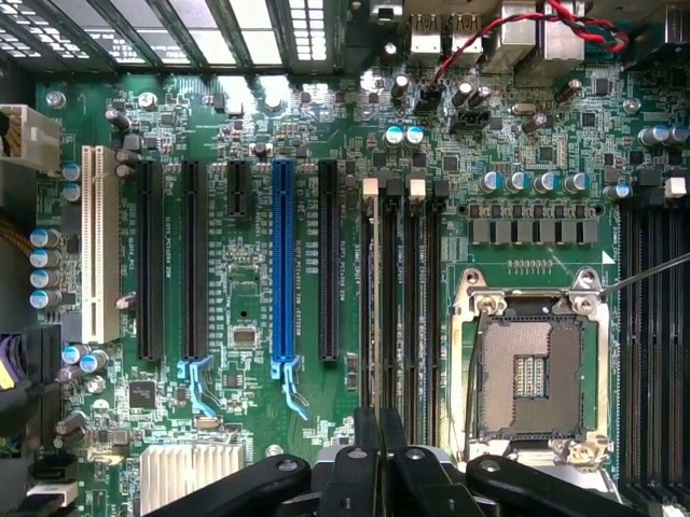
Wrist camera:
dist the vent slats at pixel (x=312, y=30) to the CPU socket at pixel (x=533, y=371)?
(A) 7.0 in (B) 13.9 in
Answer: (A) 7.0 in
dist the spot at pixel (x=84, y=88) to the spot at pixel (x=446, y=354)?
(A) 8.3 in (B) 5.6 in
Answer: (A) 8.3 in
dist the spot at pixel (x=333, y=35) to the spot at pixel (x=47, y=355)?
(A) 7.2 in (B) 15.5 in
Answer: (A) 7.2 in
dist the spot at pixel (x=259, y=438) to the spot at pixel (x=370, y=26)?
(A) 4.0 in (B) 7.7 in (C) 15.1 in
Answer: (B) 7.7 in
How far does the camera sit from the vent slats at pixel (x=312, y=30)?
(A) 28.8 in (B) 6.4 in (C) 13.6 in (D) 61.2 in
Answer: (B) 6.4 in
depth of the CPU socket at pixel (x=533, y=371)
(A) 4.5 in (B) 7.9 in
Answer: (B) 7.9 in
